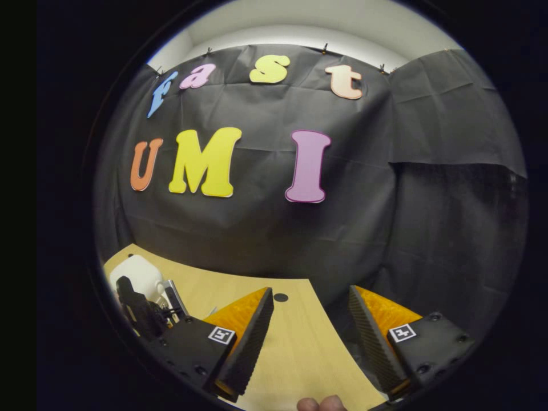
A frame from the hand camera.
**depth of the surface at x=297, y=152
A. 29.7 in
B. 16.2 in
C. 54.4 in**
A

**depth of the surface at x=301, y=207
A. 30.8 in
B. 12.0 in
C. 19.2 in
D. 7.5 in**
A

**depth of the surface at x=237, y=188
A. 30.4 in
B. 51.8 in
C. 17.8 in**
A

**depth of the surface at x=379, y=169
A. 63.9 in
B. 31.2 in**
B

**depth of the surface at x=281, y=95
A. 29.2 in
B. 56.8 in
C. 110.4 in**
A

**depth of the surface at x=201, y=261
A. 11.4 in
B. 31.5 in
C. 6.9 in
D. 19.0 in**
B

